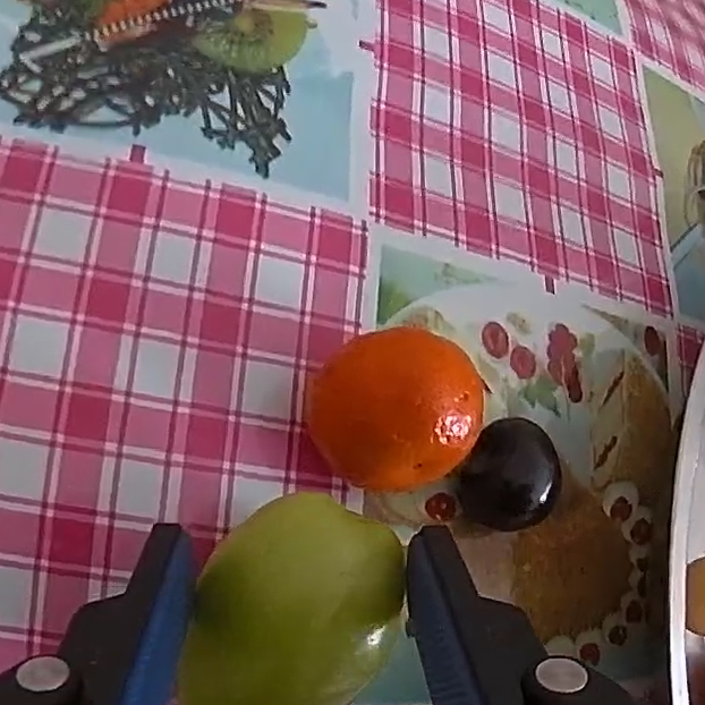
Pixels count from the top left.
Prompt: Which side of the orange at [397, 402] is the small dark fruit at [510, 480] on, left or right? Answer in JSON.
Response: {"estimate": "right"}

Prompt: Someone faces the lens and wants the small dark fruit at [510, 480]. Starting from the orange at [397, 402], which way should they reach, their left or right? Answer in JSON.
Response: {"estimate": "left"}

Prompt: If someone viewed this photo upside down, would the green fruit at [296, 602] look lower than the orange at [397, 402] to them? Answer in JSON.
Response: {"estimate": "no"}

